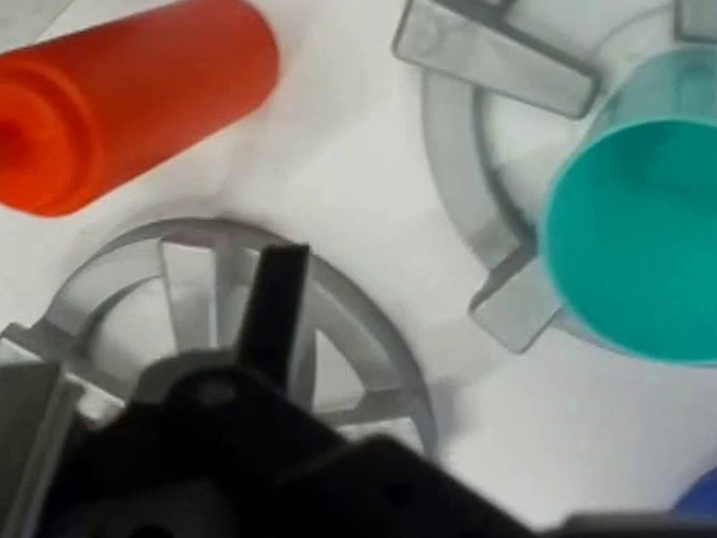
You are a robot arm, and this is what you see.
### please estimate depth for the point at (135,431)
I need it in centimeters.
11.8 centimeters

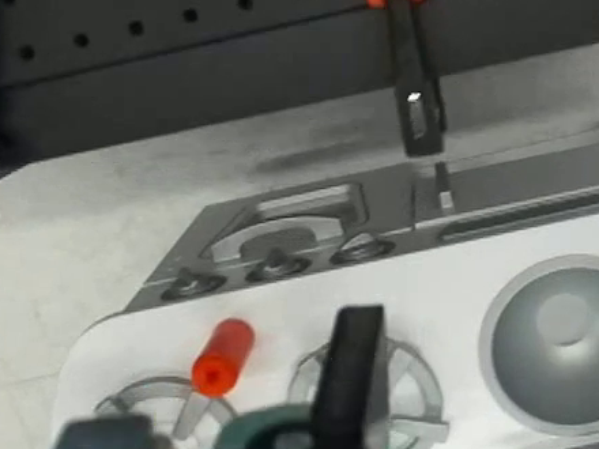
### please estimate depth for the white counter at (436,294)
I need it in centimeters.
83.2 centimeters

